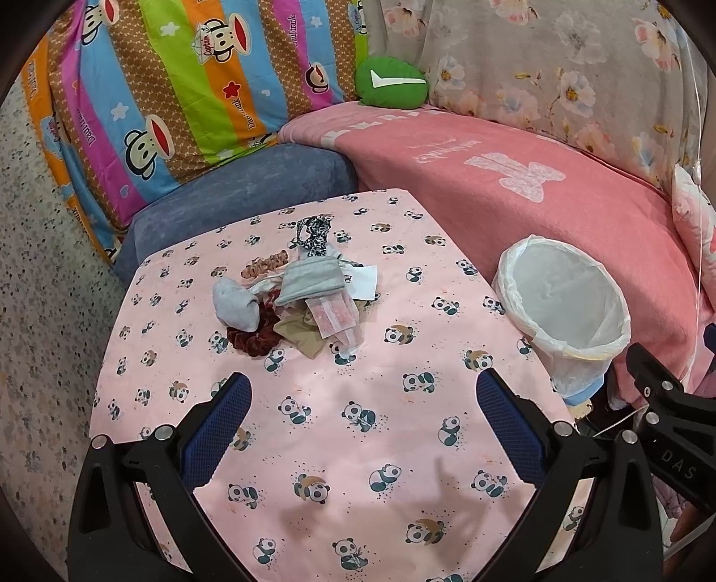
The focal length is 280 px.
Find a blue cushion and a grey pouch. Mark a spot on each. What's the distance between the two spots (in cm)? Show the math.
Blue cushion: at (279, 176), depth ~ 73.7 cm
Grey pouch: at (309, 277), depth ~ 30.9 cm
Gap in the image plane ~ 37.7 cm
Depth gap = 73.7 - 30.9 = 42.8 cm
Total distance = sqrt(gap in the image plane**2 + depth gap**2) = sqrt(37.7**2 + 42.8**2) = 57.0 cm
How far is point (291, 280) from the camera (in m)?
0.313
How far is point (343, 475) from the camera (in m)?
0.220
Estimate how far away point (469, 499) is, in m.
0.190
